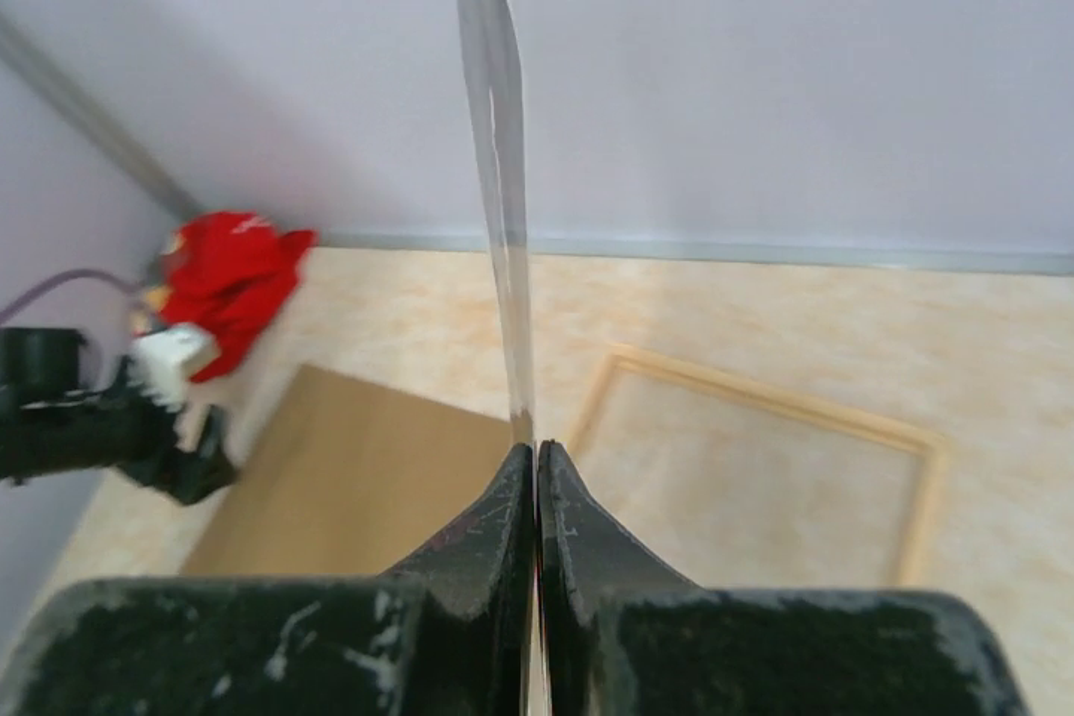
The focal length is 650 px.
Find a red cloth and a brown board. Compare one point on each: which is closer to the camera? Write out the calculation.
Red cloth: pixel (231, 261), depth ≈ 82.3 cm
Brown board: pixel (372, 461), depth ≈ 70.7 cm
Comparison: 70.7 < 82.3
Answer: brown board
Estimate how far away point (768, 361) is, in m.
0.660
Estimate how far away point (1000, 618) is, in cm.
50.8
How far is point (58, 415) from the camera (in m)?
0.512
